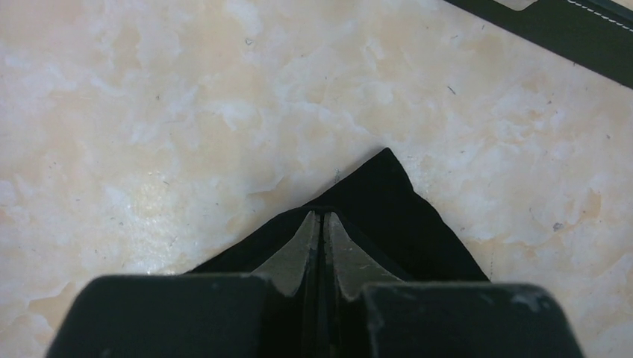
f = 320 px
Q: In this picture, how far from the camera is the spot at pixel x=395, y=199? Roughly is fine.
A: 205 mm
Q: The spot at pixel x=395, y=199 to the spot at pixel x=287, y=247, how far? Roughly is fine.
A: 118 mm
Q: Which would the camera see as farther away: the spot at pixel x=539, y=83 or the spot at pixel x=287, y=247?
A: the spot at pixel x=539, y=83
Q: please estimate depth for the spot at pixel x=569, y=96
Roughly is fine.
A: 209 mm
Q: Give me the depth of the spot at pixel x=92, y=250. Roughly is fine.
A: 198 mm
Q: Length of the straight line joining the spot at pixel x=539, y=83 and the spot at pixel x=49, y=60? Roughly is fine.
A: 301 mm
Q: How far does the spot at pixel x=49, y=60 lie from the point of view of this shot? Roughly is fine.
A: 186 mm
